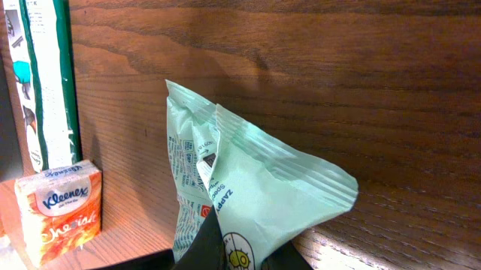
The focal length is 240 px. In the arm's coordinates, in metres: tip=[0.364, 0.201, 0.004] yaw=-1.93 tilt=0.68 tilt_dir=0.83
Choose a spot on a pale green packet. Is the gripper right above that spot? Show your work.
Pale green packet: pixel (279, 190)
Spot straight below the gripper: (260, 207)
Error right in the picture ≈ 0.022 m
Error up in the picture ≈ 0.023 m
Picture right, in the arm's axes = (cos(yaw), sin(yaw)) = (cos(-1.93), sin(-1.93)) = (-0.352, -0.936)
Picture up, in the arm's axes = (-sin(yaw), cos(yaw)) = (0.936, -0.352)
Move = error right * picture right + error up * picture up = 0.022 * (-0.352, -0.936) + 0.023 * (0.936, -0.352) = (0.014, -0.029) m
Goal = tip + move = (0.364, 0.201) + (0.014, -0.029) = (0.378, 0.172) m
Distance to move = sqrt(0.014^2 + (-0.029)^2) = 0.032 m
Lined up (within 0.02 m)? 0.032 >= 0.02, so no
